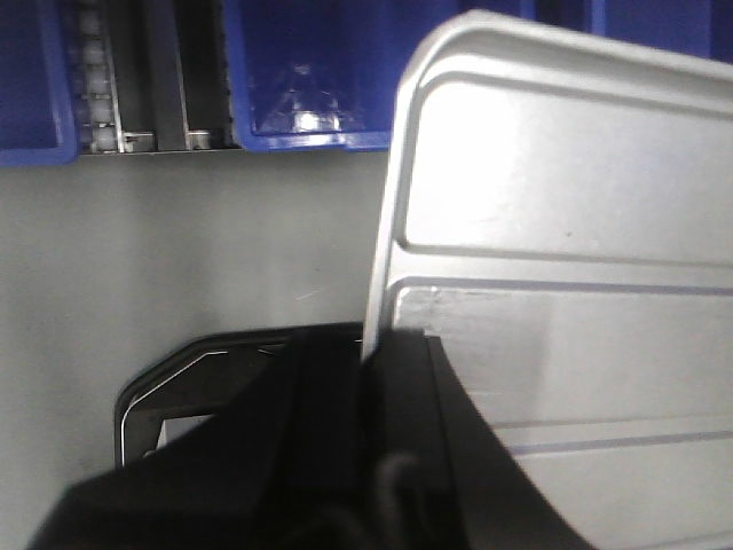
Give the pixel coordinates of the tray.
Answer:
(550, 252)

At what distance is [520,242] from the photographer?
0.471ft

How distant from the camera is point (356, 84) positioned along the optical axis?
80.3cm

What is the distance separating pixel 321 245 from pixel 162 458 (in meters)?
0.957

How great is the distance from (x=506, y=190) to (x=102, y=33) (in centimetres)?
70.7

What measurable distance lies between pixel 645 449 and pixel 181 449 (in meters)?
0.161

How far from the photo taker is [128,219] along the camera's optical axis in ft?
3.141

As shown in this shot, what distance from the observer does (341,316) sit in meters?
1.115

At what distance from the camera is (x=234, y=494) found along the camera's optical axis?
0.070m

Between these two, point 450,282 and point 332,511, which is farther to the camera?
point 450,282

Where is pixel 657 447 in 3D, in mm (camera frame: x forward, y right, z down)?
(184, 99, 64)

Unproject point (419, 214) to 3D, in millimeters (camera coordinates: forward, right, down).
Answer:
(136, 16, -8)

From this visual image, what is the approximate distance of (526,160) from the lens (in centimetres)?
13.9

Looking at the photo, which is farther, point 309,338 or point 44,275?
point 44,275

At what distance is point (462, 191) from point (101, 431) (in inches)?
41.32

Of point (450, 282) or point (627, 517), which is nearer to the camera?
point (450, 282)

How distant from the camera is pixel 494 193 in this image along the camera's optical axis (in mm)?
138

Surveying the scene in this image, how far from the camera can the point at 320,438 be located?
90 mm
